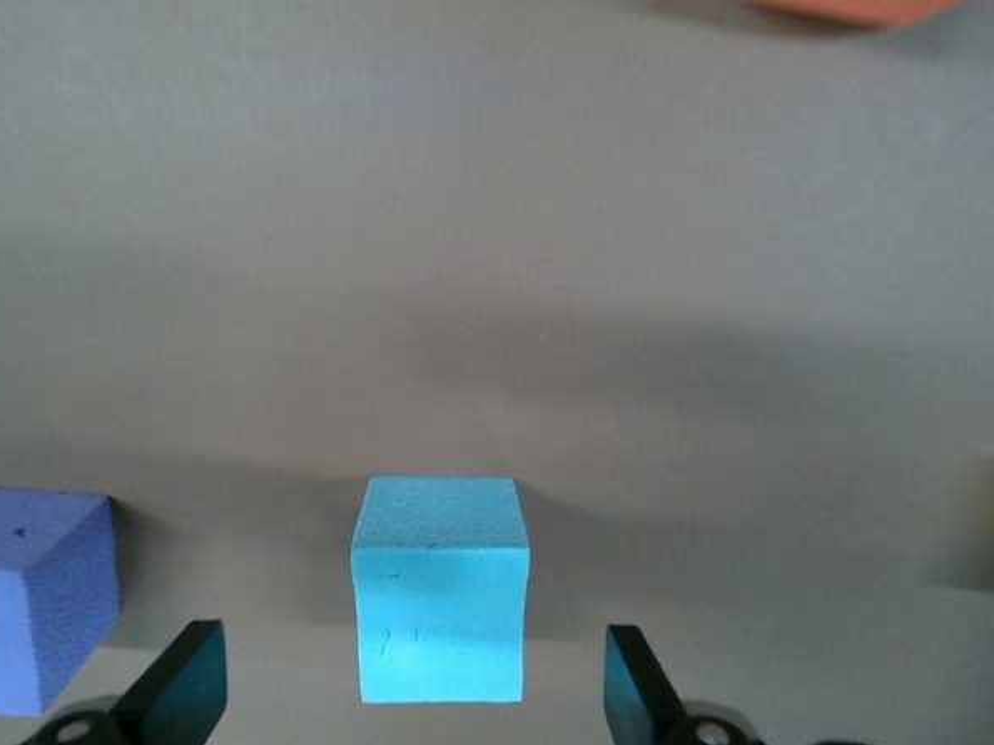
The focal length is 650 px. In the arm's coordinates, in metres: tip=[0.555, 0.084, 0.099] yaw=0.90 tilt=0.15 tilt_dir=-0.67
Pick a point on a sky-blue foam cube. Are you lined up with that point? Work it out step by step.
Sky-blue foam cube: pixel (438, 587)
Where the gripper would land: (429, 539)
Error right in the image ≈ 0.003 m
Error up in the image ≈ -0.013 m
Image right, in the arm's axes = (cos(yaw), sin(yaw)) = (cos(0.90), sin(0.90)) = (0.622, 0.783)
Image up, in the arm's axes = (-sin(yaw), cos(yaw)) = (-0.783, 0.622)
Move = error right × image right + error up × image up = 0.003 × (0.622, 0.783) + (-0.013) × (-0.783, 0.622) = (0.012, -0.006) m
Target = tip + move = (0.555, 0.084) + (0.012, -0.006) = (0.567, 0.078) m
Length of the move = √(0.012² + (-0.006)²) = 0.013 m
Lined up (within 0.02 m)? 0.013 < 0.02, so yes
